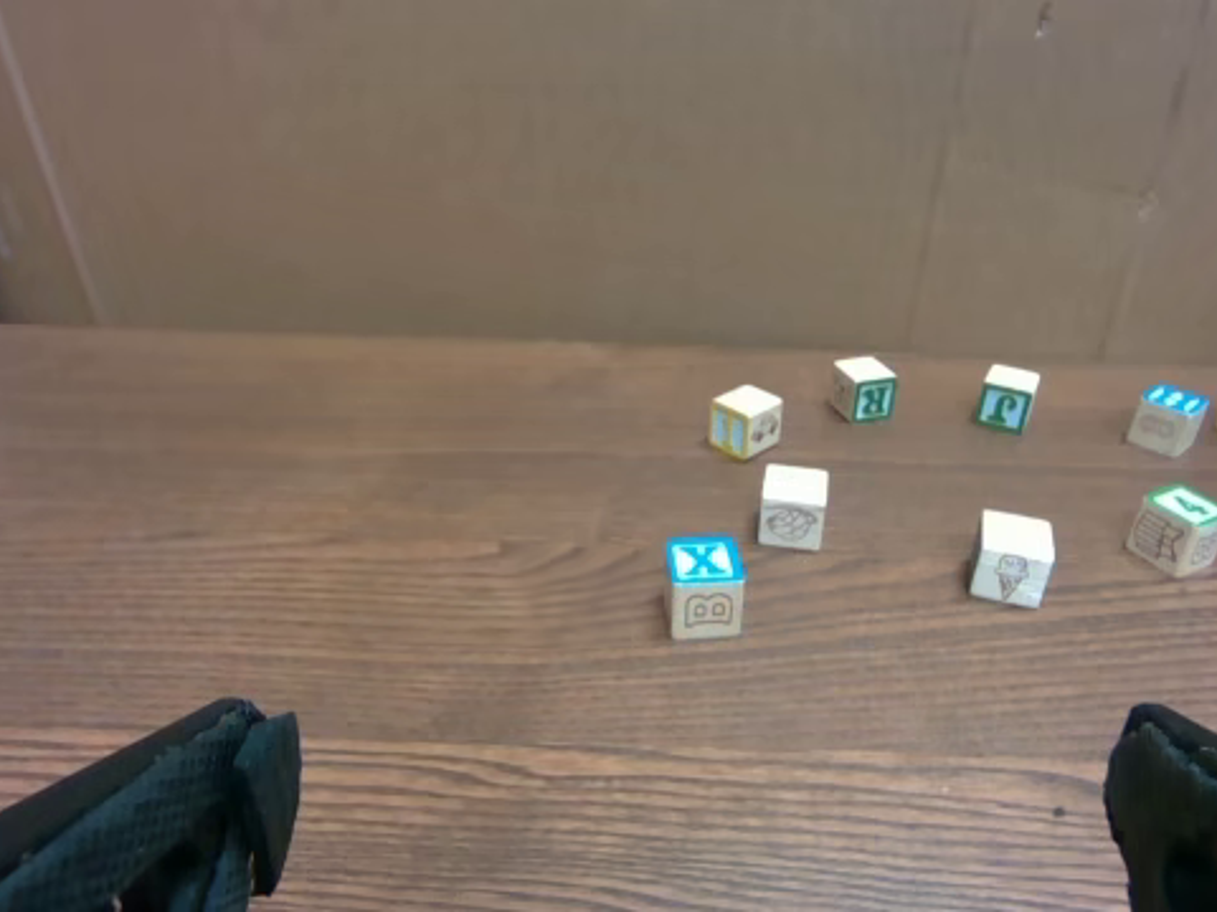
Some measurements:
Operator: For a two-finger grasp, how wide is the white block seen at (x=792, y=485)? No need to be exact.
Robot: about 31 millimetres
